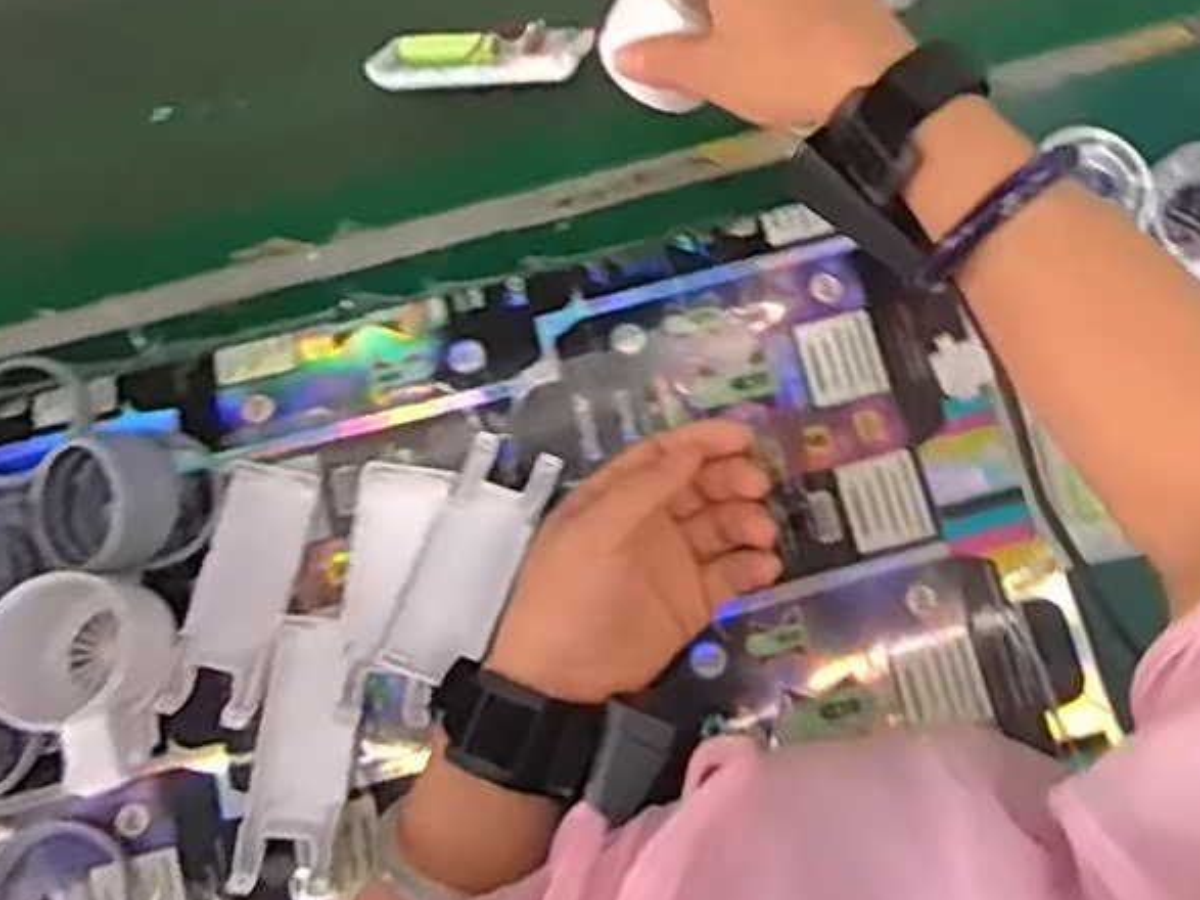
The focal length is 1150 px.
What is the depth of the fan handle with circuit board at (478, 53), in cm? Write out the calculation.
Edge pixels: (364, 63), (592, 49)
Physical size ≈ 11.0 cm
Apparent size = sqrt((592 - 364)^2 + (63 - 49)^2) = 228 px
Depth = focal length * physical size / apparent size = 1150 * 11.0 / 228 = 55.5 cm
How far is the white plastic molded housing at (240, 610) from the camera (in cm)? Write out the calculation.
Edge pixels: (303, 467), (224, 725)
Physical size ≈ 11.5 cm
Apparent size = sqrt((303 - 224)^2 + (725 - 467)^2) = 270 px
Depth = focal length * physical size / apparent size = 1150 * 11.5 / 270 = 49.0 cm
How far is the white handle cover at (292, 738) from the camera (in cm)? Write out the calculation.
Edge pixels: (302, 616), (248, 893)
Physical size ≈ 11.5 cm
Apparent size = sqrt((302 - 248)^2 + (893 - 616)^2) = 282 px
Depth = focal length * physical size / apparent size = 1150 * 11.5 / 282 = 46.9 cm
